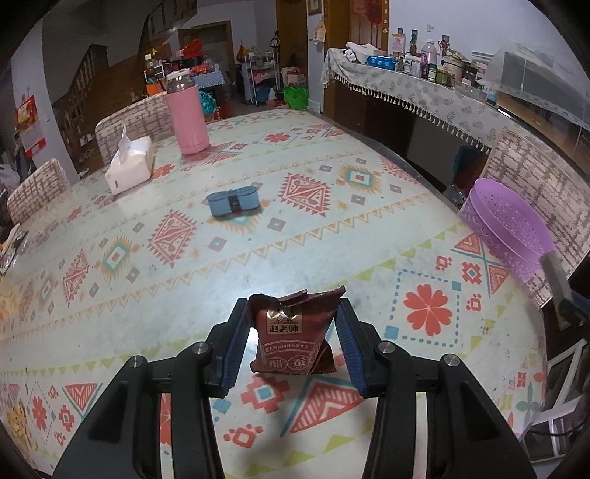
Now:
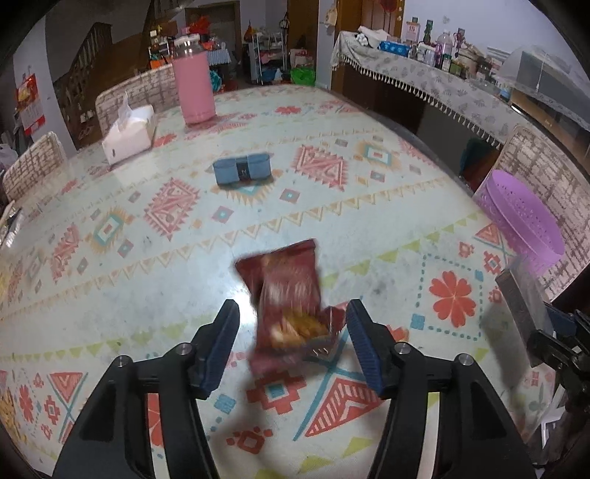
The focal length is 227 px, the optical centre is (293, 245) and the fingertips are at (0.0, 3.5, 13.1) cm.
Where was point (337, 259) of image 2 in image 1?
[317, 280]
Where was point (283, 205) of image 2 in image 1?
[270, 234]
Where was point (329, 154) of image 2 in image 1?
[313, 181]
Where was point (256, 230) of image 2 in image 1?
[246, 257]
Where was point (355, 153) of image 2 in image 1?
[338, 178]
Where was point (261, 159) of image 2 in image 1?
[249, 192]
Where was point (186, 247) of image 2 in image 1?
[187, 274]
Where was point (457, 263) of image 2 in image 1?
[433, 276]
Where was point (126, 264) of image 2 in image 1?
[134, 288]
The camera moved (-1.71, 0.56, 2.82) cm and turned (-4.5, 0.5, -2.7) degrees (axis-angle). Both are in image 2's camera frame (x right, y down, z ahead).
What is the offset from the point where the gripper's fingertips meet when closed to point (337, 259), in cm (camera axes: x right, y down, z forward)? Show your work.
Match in image 1: (317, 280)
Lens distortion: small
Corrected for the turn = (317, 280) rotated by (4.5, -0.5, 2.7) degrees = (314, 263)
Shift in x = 314 - 337 = -23 px
Pixels from centre = 314 - 293 = 21 px
Depth = (focal length × move right - pixels from centre × move ahead) / shift = (227 × (-1.71) - 21 × 2.82) / (-23) = (-388.17 - 59.22) / (-23) = -447.39 / (-23) = 19.5 cm
Right of the camera = (x - centre x) × depth / focal length = (337 - 293) × 19.5 / 227 = 3.8 cm
Down from the camera = (y - centre y) × depth / focal length = (259 - 245) × 19.5 / 227 = 1.2 cm
From the fingertips = (right, down, depth) - fingertips = (3.8, 1.2, 19.5) - (0.0, 3.5, 13.1) = (3.8, -2.3, 6.4) cm
Would closing now pinch that exact spot? no
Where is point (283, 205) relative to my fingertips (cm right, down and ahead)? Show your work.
Match in image 1: (270, 234)
Lens distortion: small
Corrected for the turn = (270, 234) rotated by (4.5, -0.5, 2.7) degrees = (269, 215)
Shift in x = 269 - 283 = -14 px
Pixels from centre = 269 - 293 = -24 px
Depth = (focal length × move right - pixels from centre × move ahead) / shift = (227 × (-1.71) - (-24) × 2.82) / (-14) = (-388.17 - (-67.68)) / (-14) = -320.49 / (-14) = 22.9 cm
Right of the camera = (x - centre x) × depth / focal length = (283 - 293) × 22.9 / 227 = -1.0 cm
Down from the camera = (y - centre y) × depth / focal length = (205 - 245) × 22.9 / 227 = -4.0 cm
From the fingertips = (right, down, depth) - fingertips = (-1.0, -4.0, 22.9) - (0.0, 3.5, 13.1) = (-1.0, -7.5, 9.8) cm
Would closing now pinch that exact spot? no
